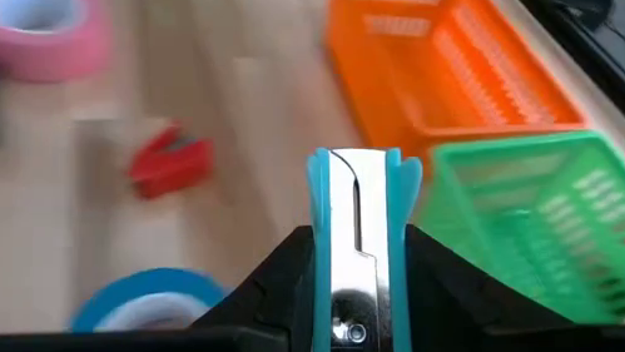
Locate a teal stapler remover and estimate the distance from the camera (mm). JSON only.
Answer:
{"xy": [357, 258], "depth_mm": 93}

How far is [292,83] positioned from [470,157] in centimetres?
12.5

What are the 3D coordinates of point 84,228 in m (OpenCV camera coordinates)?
(-0.098, 0.022, 0.175)

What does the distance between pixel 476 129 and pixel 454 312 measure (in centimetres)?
13.9

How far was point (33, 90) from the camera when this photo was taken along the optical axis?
0.686 ft

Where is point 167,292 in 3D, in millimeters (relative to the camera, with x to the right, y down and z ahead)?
(-51, 41, 144)

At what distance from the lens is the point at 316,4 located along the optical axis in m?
0.317

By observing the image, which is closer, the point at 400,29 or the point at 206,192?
the point at 206,192

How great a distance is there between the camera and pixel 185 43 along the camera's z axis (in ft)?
0.842

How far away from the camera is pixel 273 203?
20.4 cm

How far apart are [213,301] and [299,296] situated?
8.5cm

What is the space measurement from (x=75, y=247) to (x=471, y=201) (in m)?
0.188

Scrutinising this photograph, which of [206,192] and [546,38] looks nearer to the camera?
[206,192]

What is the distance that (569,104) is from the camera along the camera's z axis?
22.0 centimetres

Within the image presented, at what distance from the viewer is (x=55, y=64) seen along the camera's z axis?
20.8cm

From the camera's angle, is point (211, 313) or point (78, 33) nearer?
point (211, 313)

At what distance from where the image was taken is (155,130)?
21.3 cm

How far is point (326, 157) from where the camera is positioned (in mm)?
105
